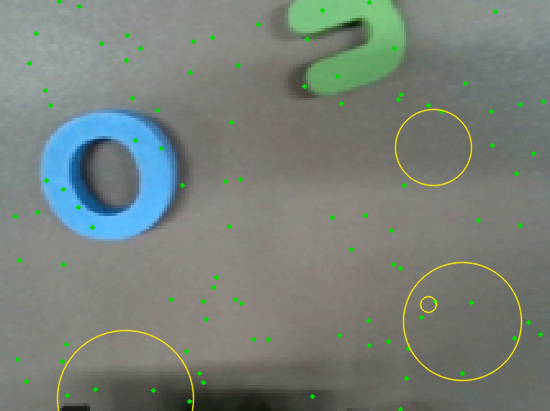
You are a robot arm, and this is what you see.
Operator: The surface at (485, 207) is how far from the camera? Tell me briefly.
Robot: Estimated at 148 mm.
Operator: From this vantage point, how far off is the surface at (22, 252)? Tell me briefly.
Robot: The camera is 151 mm from the surface at (22, 252).
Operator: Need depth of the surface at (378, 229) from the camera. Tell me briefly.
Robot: Approximately 149 mm.
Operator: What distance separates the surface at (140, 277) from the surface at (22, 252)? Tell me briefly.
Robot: It's about 32 mm.
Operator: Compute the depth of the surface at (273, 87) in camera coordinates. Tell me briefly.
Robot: 143 mm.
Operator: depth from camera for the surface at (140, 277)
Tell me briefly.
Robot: Roughly 152 mm.
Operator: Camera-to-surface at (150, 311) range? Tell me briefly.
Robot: Maybe 153 mm.
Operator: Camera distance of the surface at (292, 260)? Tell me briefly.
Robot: 151 mm, roughly.
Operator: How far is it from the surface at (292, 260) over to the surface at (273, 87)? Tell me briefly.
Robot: Looks like 44 mm.
